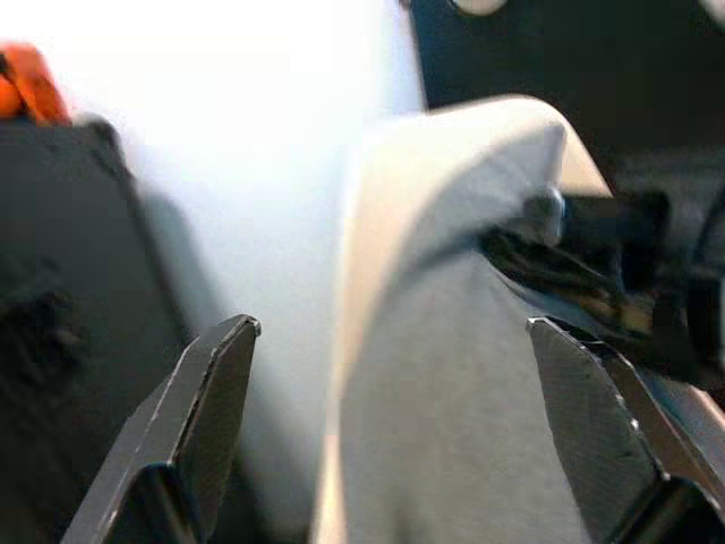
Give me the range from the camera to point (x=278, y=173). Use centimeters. about 58.8 cm
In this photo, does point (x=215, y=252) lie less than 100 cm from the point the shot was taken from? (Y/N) Y
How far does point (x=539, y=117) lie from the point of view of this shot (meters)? about 0.431 m
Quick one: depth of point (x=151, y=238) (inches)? about 22.8 in
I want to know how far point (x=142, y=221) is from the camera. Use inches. about 22.2 in
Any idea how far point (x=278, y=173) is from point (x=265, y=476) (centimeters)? about 55.8 cm
